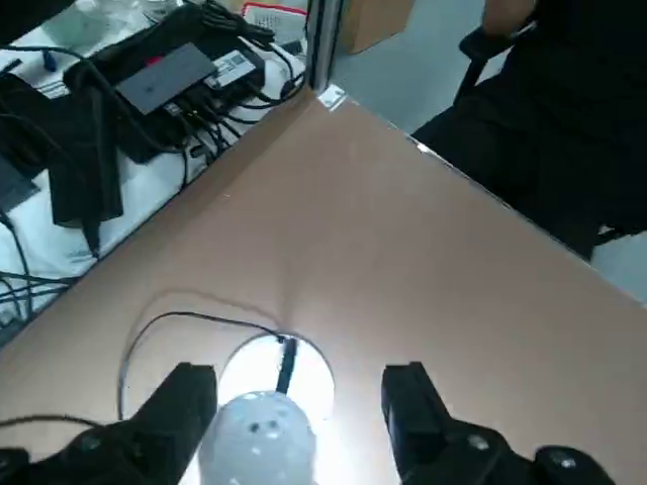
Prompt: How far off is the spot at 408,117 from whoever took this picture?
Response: ~166 cm

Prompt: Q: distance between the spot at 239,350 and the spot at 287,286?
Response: ~11 cm

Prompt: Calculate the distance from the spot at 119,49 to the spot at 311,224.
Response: ~40 cm

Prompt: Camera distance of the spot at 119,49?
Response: ~59 cm

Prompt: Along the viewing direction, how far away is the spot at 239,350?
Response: ~50 cm

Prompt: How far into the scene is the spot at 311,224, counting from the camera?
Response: ~58 cm

